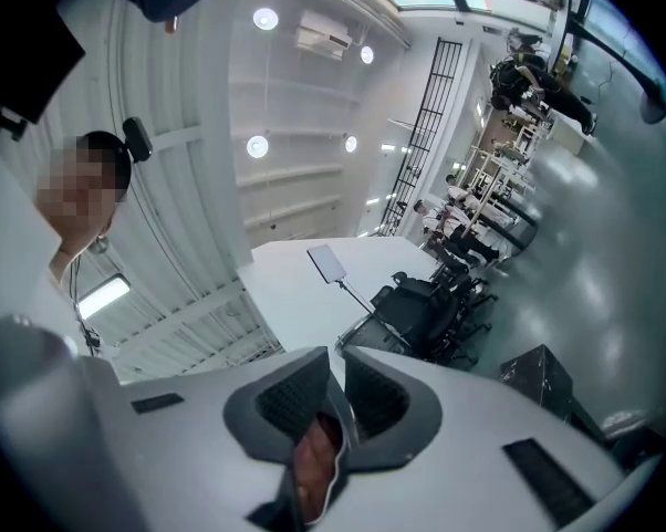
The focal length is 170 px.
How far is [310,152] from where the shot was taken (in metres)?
5.369

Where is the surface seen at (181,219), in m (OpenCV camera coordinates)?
(-1.573, -0.486, 1.371)

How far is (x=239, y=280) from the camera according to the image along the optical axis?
96.74 inches

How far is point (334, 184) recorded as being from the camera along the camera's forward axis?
7239mm

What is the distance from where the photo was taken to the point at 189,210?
1.385 meters

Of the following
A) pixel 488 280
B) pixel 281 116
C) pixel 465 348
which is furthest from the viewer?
pixel 281 116

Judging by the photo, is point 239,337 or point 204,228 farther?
point 239,337

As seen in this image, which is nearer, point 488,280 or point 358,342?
point 358,342

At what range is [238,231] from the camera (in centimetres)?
172.2

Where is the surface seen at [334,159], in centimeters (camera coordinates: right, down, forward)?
(6.5, -441.6, 629.8)

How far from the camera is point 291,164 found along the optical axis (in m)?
5.264

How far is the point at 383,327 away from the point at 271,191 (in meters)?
5.740

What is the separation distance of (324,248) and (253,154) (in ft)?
11.801

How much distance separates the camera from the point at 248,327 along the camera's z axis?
3.482 metres

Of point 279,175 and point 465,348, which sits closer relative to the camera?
point 465,348

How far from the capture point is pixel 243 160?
4.139 meters

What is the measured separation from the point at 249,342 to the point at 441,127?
27.298ft

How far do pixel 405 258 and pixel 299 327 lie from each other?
3206 mm

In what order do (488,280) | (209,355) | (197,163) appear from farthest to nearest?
1. (209,355)
2. (488,280)
3. (197,163)

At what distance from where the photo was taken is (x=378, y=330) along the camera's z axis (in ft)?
6.122

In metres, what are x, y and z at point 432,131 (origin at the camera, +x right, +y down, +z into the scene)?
(3.318, -4.546, 4.242)

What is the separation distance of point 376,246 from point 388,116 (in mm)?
5371

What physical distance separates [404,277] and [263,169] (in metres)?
5.231
